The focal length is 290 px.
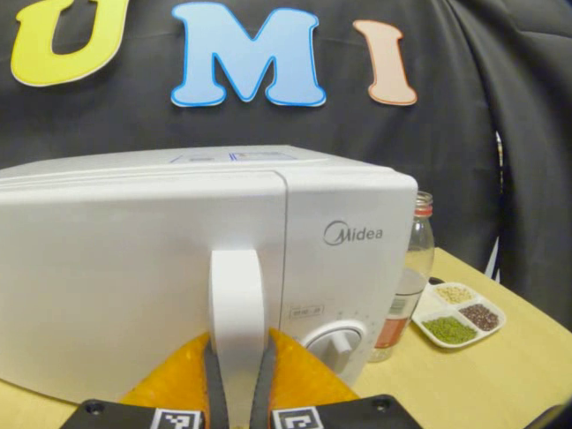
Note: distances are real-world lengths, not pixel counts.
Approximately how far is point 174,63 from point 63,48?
0.294 meters

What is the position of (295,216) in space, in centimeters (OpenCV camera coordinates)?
(0.5, 0.1, 13.6)

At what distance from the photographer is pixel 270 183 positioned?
131mm

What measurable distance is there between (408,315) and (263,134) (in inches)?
20.18

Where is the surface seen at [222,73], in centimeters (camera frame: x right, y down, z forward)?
(-13.2, -36.4, 55.6)

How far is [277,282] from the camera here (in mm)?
145

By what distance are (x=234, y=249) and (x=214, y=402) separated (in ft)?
0.265

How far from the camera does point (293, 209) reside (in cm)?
13.4

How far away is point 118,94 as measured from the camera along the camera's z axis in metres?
0.485

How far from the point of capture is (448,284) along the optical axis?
471 mm

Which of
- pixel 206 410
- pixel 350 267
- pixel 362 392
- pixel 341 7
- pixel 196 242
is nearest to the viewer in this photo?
pixel 206 410

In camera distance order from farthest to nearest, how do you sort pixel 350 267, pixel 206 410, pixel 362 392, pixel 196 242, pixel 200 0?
pixel 200 0 > pixel 362 392 > pixel 350 267 > pixel 196 242 > pixel 206 410

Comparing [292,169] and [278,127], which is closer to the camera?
[292,169]

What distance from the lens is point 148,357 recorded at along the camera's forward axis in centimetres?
14.7

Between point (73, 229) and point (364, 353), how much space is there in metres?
0.220

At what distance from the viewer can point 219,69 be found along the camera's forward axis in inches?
21.72

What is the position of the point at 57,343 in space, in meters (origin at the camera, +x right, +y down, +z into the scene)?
(-0.153, 0.108, 0.129)

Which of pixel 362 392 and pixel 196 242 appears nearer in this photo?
pixel 196 242

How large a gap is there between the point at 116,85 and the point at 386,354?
2.446ft

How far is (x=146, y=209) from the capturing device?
0.118 metres

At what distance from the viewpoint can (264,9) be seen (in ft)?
1.793

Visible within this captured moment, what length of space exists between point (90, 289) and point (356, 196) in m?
0.154

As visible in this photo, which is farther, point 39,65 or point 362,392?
point 39,65
